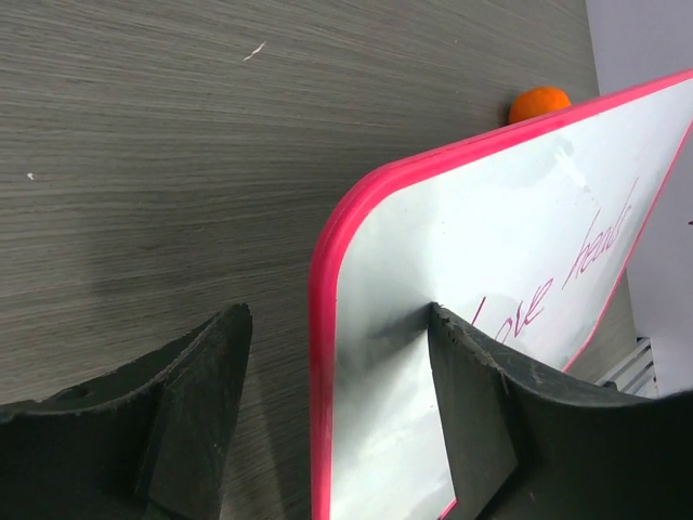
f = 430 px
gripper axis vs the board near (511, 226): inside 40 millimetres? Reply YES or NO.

NO

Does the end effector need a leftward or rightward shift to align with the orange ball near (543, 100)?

Should be right.

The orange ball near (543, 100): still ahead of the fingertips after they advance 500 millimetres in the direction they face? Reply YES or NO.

NO

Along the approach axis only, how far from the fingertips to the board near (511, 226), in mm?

Approx. 36 millimetres.

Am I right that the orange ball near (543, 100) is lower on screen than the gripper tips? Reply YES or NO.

NO.

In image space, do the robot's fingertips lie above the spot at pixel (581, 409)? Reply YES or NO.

YES.

